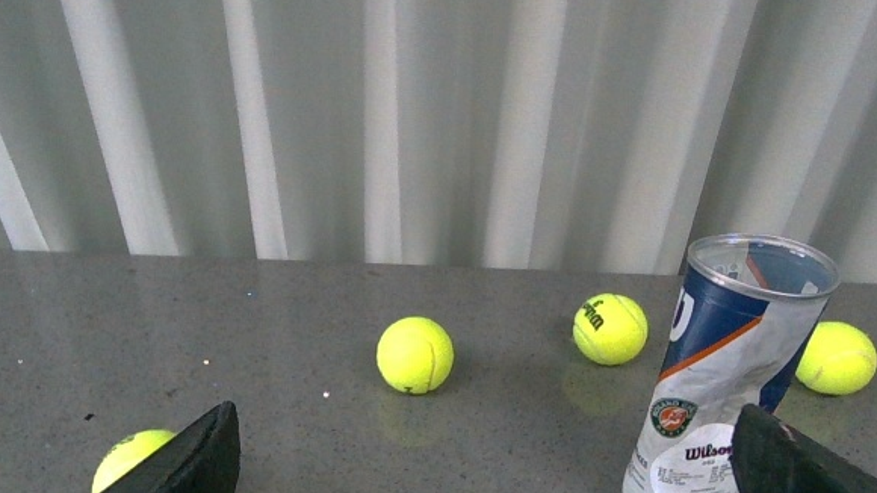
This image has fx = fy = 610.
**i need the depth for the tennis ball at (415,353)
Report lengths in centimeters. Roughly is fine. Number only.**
51

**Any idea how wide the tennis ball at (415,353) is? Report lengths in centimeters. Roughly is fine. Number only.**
7

